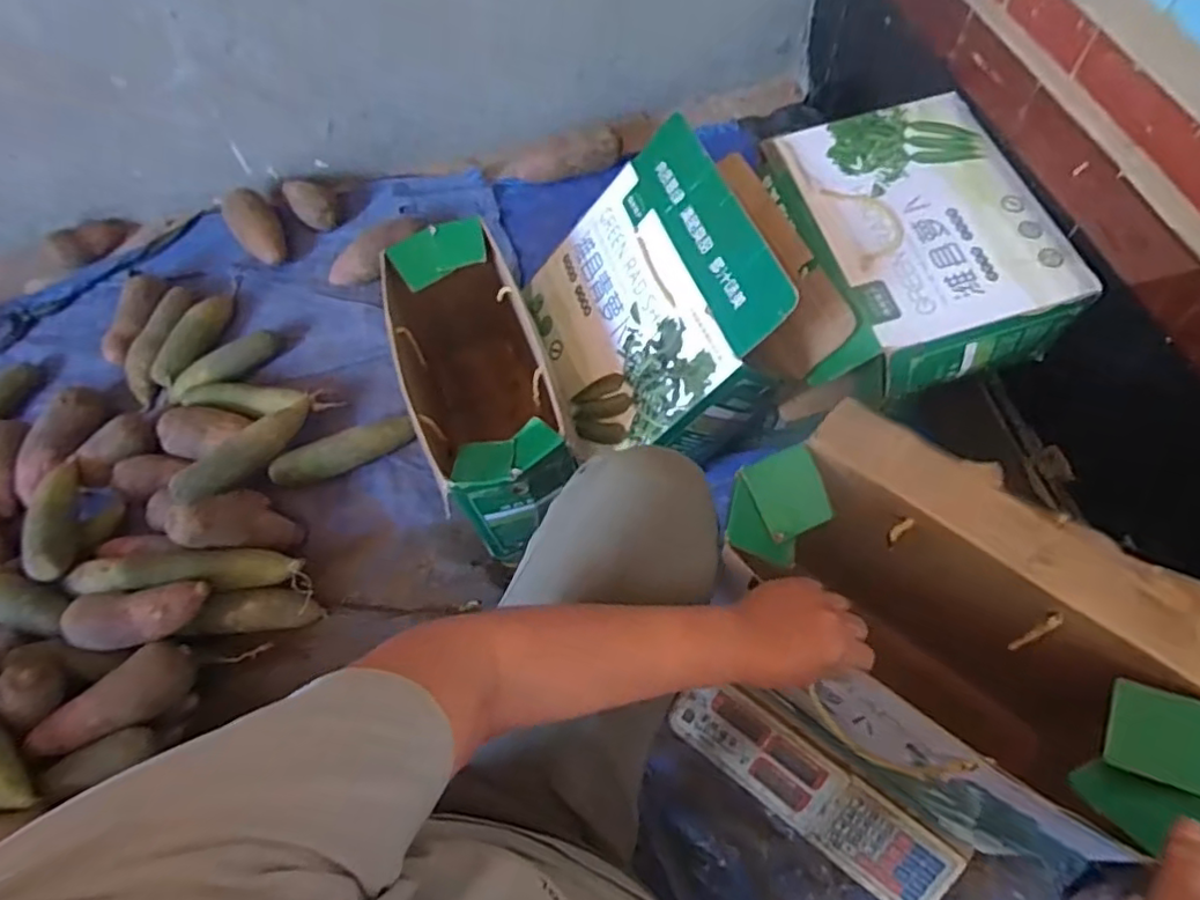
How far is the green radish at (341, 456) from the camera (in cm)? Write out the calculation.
Endpoints: (270, 480), (412, 426)
Actual size ≈ 22.1 cm
Size in pixels = √((412 − 270)² + (480 − 426)²) = 152 px
Focal length ≈ 690 px
Distance from the camera = focal length × actual size ÷ size in pixels = 690 × 22.1 ÷ 152 = 100.3 cm
